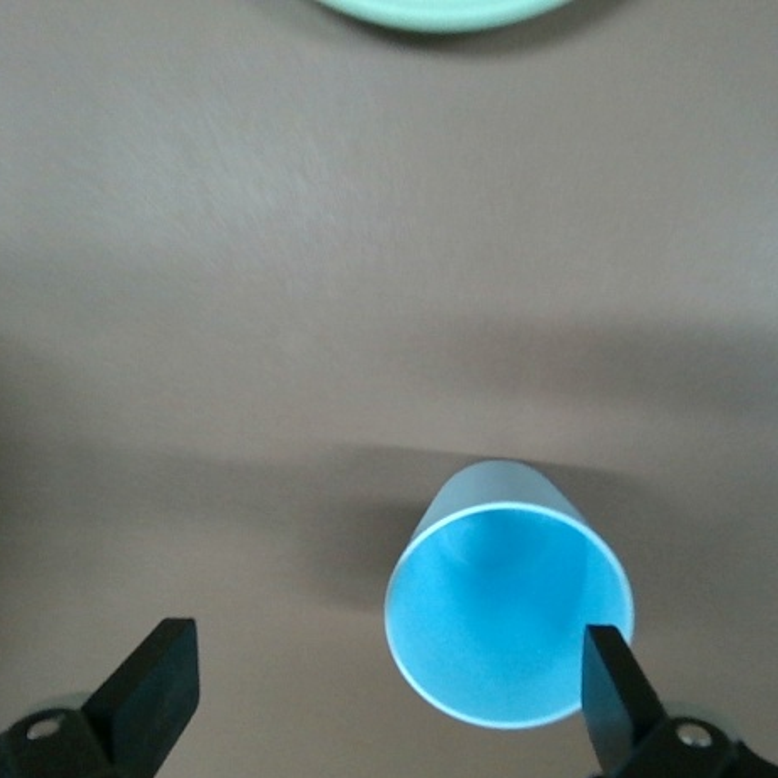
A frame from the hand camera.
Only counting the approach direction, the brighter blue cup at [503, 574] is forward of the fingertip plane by 122 mm.
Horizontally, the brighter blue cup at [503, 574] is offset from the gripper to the right.
